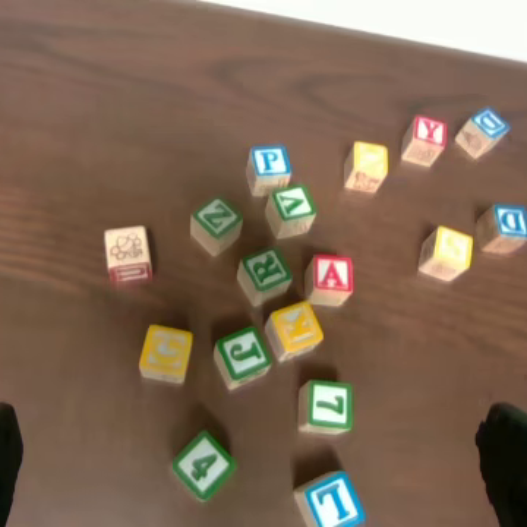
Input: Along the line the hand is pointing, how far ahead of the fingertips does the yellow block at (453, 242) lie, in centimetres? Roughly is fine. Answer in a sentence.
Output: That'd be 28cm.
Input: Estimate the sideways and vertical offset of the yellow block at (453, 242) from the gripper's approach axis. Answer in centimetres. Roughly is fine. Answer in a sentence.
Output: It's 17cm right and 8cm down in the gripper's frame.
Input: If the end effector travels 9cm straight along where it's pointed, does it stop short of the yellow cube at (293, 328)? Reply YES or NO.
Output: YES.
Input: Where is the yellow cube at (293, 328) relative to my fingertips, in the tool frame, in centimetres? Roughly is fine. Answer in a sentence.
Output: The fingertips will meet the yellow cube at (293, 328) after a gripper-frame move of 3cm right, 12cm down and 21cm forward.
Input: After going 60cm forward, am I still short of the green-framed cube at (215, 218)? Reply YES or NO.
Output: NO.
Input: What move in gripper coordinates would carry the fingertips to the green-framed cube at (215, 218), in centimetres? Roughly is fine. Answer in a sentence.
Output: It's 2cm left, 6cm down and 27cm forward.
